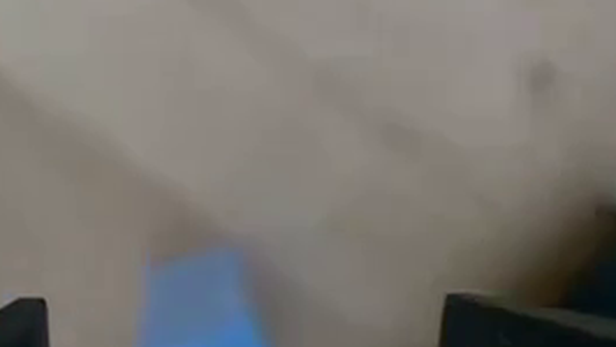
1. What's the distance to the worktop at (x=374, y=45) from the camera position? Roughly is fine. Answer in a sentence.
That's 20 cm.
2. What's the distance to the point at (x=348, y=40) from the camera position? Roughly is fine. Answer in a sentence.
That's 20 cm.
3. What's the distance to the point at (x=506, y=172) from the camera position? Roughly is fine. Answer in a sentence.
That's 21 cm.
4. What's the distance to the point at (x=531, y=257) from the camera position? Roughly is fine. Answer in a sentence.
That's 22 cm.
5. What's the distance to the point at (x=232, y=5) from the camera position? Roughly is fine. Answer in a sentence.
That's 19 cm.
